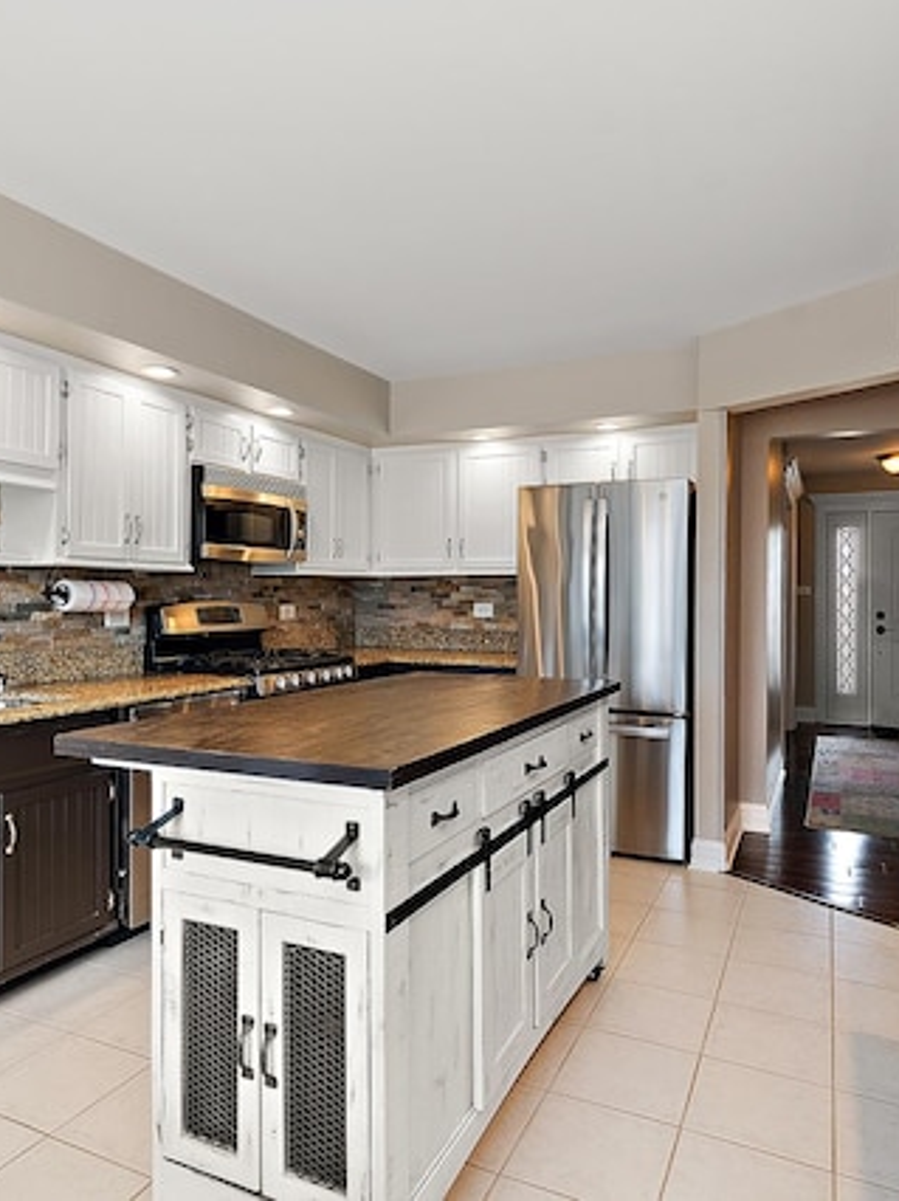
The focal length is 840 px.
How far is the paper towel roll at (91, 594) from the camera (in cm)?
365.7
